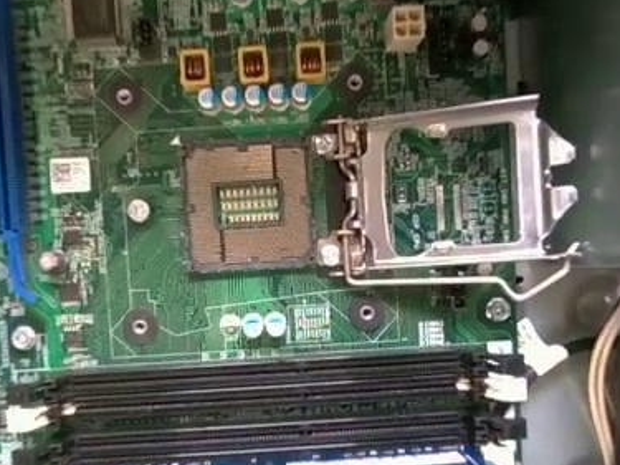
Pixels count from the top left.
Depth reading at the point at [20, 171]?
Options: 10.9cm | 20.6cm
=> 20.6cm
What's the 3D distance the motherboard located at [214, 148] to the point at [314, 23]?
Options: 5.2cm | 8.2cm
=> 5.2cm
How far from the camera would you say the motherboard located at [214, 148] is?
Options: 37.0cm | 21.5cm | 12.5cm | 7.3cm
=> 21.5cm
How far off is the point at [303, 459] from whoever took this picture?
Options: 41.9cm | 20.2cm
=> 20.2cm
